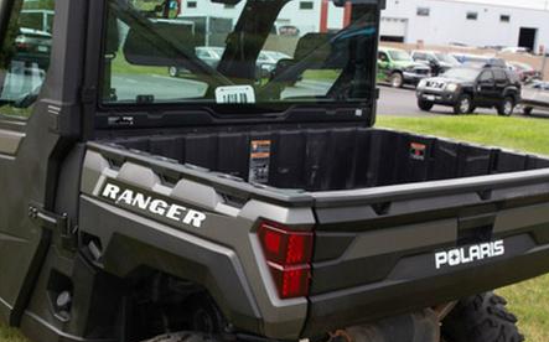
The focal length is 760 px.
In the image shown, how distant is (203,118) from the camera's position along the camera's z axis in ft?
12.1

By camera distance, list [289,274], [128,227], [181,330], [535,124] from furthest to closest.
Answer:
[535,124], [181,330], [128,227], [289,274]

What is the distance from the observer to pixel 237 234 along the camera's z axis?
245cm

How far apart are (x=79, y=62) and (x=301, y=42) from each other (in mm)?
1263

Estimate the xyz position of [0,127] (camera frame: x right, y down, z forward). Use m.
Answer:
(-1.37, -0.22, 3.77)

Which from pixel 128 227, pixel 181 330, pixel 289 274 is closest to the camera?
pixel 289 274

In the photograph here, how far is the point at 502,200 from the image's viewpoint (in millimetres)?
2905

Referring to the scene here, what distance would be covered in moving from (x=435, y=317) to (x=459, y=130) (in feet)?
42.9

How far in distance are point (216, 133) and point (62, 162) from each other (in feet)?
2.58

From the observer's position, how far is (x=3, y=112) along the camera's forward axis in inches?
150

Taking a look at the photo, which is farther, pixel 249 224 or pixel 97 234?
pixel 97 234

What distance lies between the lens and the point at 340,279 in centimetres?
247

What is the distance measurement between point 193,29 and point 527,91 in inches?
921

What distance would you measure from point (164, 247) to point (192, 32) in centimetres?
126

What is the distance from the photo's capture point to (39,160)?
11.0 feet

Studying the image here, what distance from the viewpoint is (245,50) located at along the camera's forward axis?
3796 mm

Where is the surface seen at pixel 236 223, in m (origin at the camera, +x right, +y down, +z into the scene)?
(-0.12, 0.17, 2.46)

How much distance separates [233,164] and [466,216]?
132 cm

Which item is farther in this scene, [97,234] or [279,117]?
[279,117]

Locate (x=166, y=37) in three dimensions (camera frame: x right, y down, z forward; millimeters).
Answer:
(-497, -614, 3490)

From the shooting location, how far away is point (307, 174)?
4.06 metres

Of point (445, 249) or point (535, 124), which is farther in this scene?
point (535, 124)

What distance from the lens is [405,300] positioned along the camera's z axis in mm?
2701
